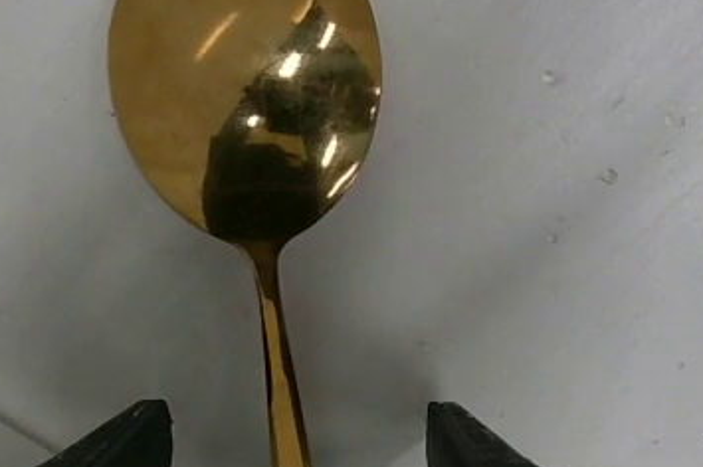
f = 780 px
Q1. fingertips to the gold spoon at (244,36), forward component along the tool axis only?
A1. approx. 21 mm

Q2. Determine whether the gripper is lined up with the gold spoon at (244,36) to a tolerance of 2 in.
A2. no

